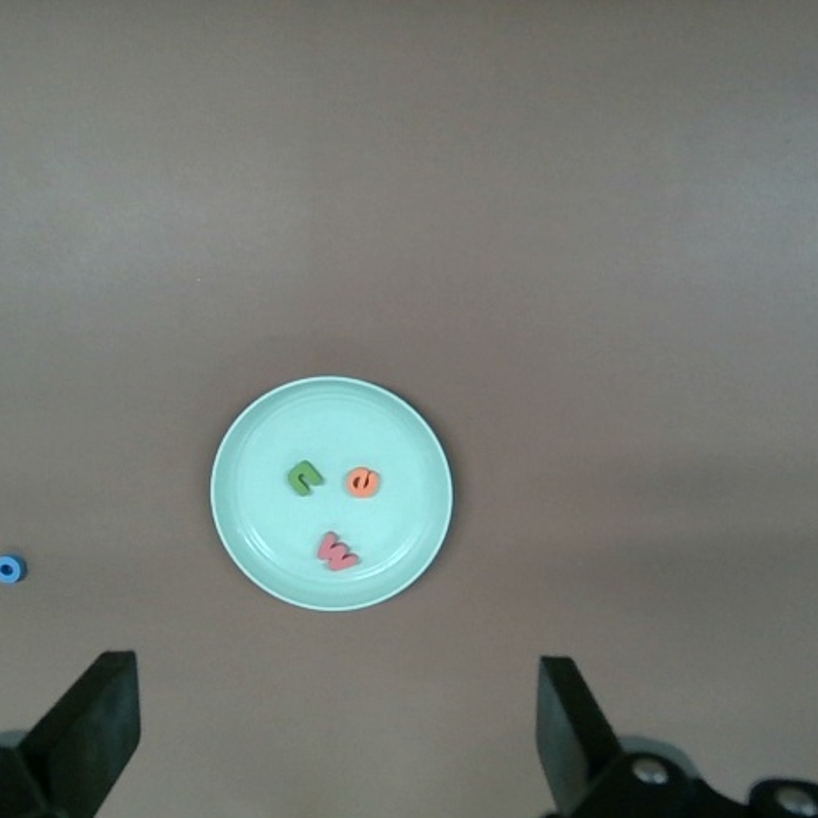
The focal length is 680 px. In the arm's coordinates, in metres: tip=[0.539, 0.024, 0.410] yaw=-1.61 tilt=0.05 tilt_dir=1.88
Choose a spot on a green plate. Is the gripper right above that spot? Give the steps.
Green plate: pixel (394, 430)
Going straight down, the gripper lands at: (394, 430)
Gap right in the image ≈ 0.000 m
Gap up in the image ≈ -0.001 m
Image right, in the arm's axes = (cos(yaw), sin(yaw)) = (cos(-1.61), sin(-1.61)) = (-0.039, -0.999)
Image up, in the arm's axes = (-sin(yaw), cos(yaw)) = (0.999, -0.039)
Move = gap right · image right + gap up · image up = 0.000 · (-0.039, -0.999) + (-0.001) · (0.999, -0.039) = (-0.001, 0.000) m
Target = tip + move = (0.539, 0.024) + (-0.001, 0.000) = (0.538, 0.024) m
Length of the move = √((-0.001)² + 0.000²) = 0.001 m
Lined up (within 0.02 m)? 0.001 < 0.02, so yes
